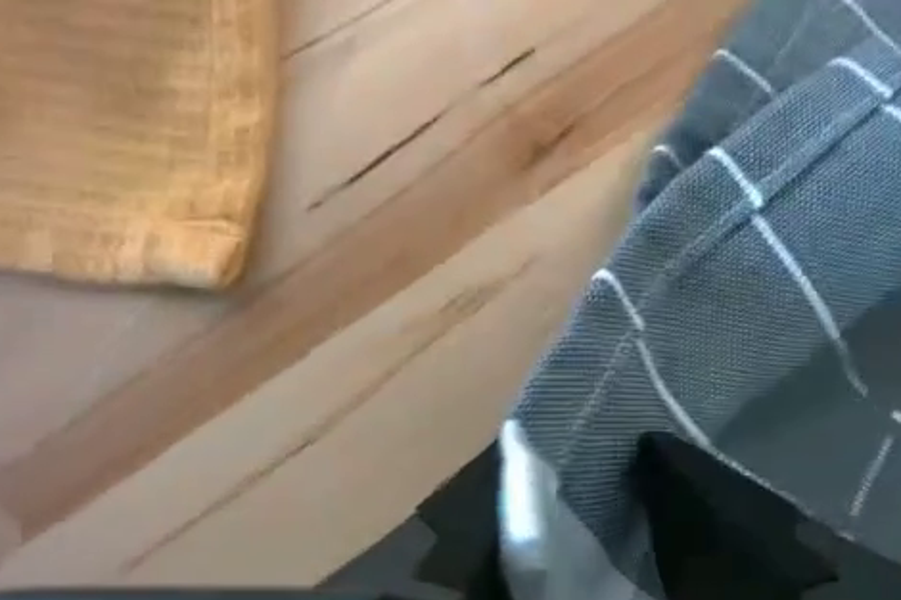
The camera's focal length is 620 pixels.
**Question:** What's the forward offset of the cloth @ x=117, y=87 from the fingertips along the tool axis? Use cm.
**Answer:** 3.0cm

**Question:** how much do we translate the arm in the plane normal to the approach direction to target the cloth @ x=117, y=87
Use cm.
**Answer:** 8.9cm left; 6.3cm up

